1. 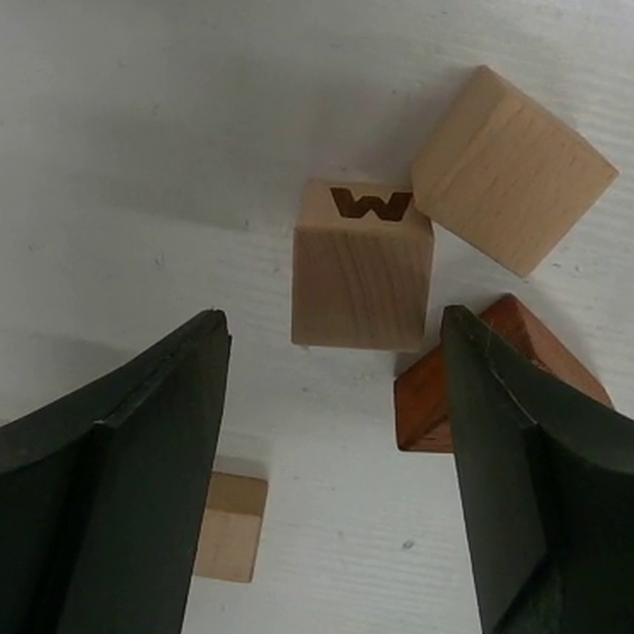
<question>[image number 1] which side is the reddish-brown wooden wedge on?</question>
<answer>Right.</answer>
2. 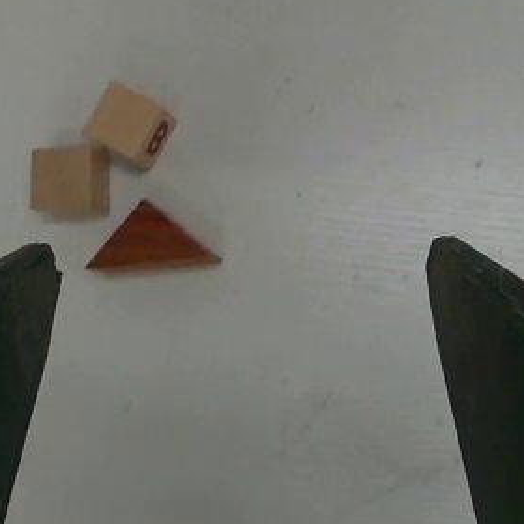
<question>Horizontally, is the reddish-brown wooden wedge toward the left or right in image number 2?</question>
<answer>Left.</answer>
